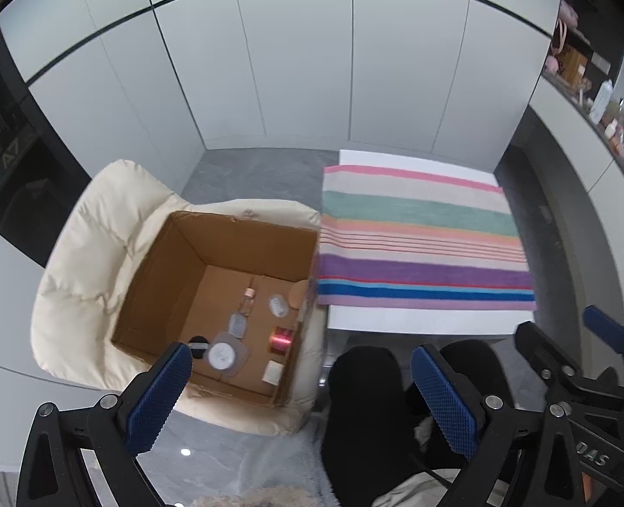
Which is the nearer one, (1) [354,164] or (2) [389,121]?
(1) [354,164]

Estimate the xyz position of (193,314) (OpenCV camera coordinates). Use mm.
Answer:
(-280, 141, 569)

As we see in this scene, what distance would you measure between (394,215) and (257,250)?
0.355 meters

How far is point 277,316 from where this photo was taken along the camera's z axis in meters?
0.562

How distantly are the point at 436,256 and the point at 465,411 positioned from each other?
58.1 centimetres

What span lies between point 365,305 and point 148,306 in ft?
1.434

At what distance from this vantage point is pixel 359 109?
1.169 m

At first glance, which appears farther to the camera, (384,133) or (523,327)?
(384,133)

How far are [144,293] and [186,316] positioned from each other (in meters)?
0.163

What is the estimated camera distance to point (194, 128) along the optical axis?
134.9cm

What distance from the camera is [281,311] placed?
0.563 m

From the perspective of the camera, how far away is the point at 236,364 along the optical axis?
488mm

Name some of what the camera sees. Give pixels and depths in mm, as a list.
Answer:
- red spool (281, 338): 492 mm
- cream padded chair (87, 259): 402 mm
- small white block (272, 371): 458 mm
- open cardboard box (173, 255): 491 mm
- round white compact (222, 354): 481 mm
- pink cap (250, 291): 576 mm

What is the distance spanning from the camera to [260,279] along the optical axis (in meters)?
0.610

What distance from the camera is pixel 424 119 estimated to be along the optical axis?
1136 mm

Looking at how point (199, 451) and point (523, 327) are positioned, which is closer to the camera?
point (523, 327)

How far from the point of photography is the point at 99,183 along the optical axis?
1.422ft

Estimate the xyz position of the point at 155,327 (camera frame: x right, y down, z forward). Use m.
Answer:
(-0.319, 0.147, 0.456)
